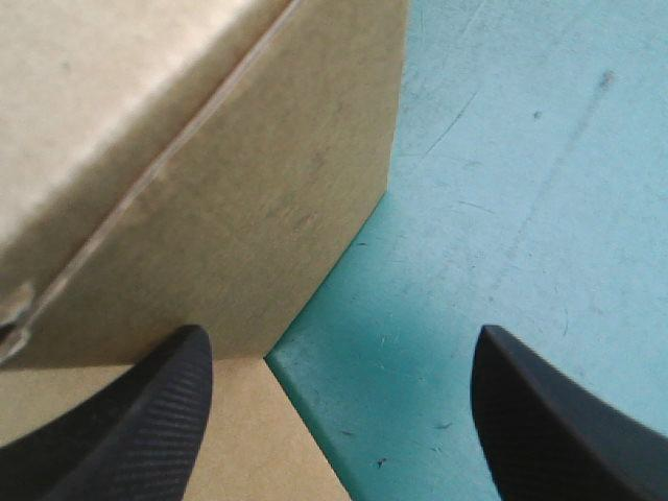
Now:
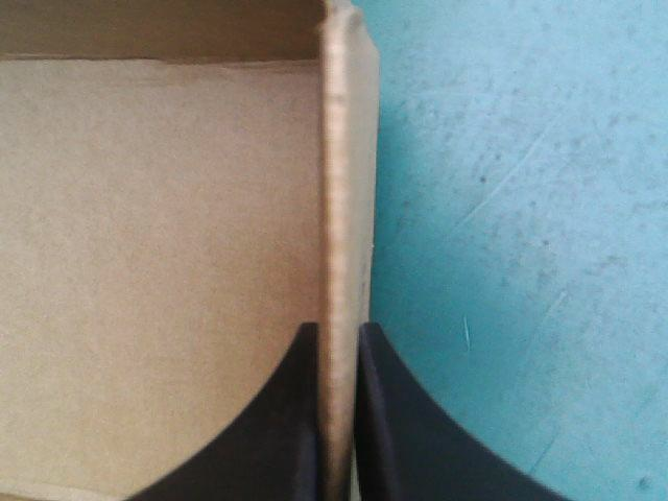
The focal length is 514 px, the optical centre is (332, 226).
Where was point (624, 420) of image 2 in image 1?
[526, 75]
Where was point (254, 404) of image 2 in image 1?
on the gripper
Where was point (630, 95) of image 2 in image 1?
out of view
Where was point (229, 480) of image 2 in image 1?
on the gripper
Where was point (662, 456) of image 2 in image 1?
[550, 99]
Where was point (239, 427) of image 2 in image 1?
on the gripper
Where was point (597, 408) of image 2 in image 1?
[509, 68]
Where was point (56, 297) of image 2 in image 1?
out of view
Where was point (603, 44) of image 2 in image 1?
out of view
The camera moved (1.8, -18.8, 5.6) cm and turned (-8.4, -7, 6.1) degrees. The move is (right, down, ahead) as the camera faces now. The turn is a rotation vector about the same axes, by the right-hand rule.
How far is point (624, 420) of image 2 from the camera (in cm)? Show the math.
Match in image 1: (526, 75)
Lens distortion: small
With the camera's turn undone = (526, 75) rotated by (8.4, 7, -6.1) degrees = (593, -49)
Parallax in y = -49 - 420 = -469 px
Pixels from centre = -49 - 226 = -275 px
Depth = (focal length * move down - pixels from centre * move ahead) / parallax = (514 * (-18.8) - (-275) * 5.6) / (-469) = (-9663.2 - (-1540)) / (-469) = -8123.2 / (-469) = 17.3 cm
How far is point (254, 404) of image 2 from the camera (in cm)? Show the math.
Match in image 1: it moves with the camera, so can't triangulate
Depth by eye: about 8.5 cm
